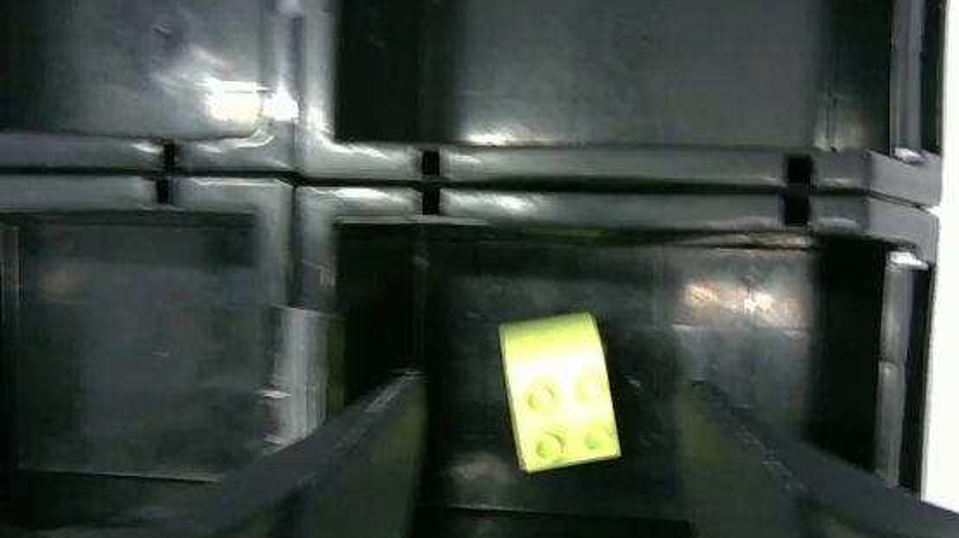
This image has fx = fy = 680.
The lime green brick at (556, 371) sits 0.219 m from the camera.
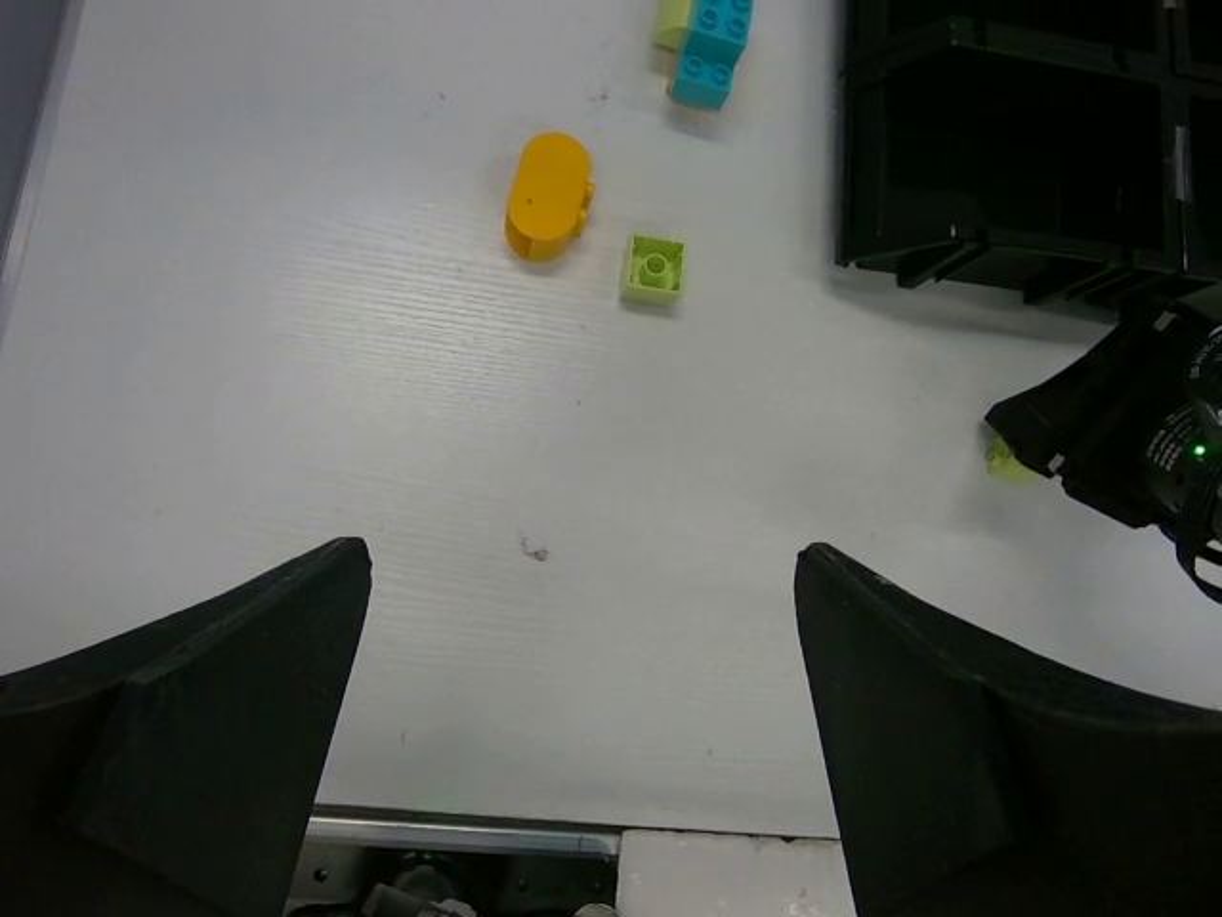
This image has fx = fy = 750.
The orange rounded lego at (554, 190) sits 0.396 m from the camera.
